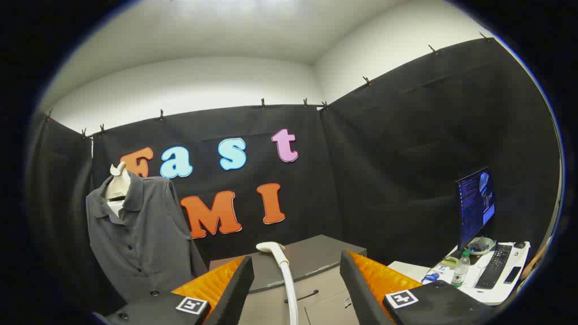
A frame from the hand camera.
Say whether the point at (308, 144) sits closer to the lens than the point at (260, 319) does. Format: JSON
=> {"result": false}
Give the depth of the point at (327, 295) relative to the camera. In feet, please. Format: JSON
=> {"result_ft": 1.5}
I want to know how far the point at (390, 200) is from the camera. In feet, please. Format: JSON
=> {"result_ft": 3.8}
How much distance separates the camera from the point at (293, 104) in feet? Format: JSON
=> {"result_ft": 5.9}
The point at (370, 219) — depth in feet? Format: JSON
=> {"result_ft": 4.2}
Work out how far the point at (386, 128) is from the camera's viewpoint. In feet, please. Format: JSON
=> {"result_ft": 4.0}
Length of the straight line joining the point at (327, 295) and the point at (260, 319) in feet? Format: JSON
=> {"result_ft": 0.8}
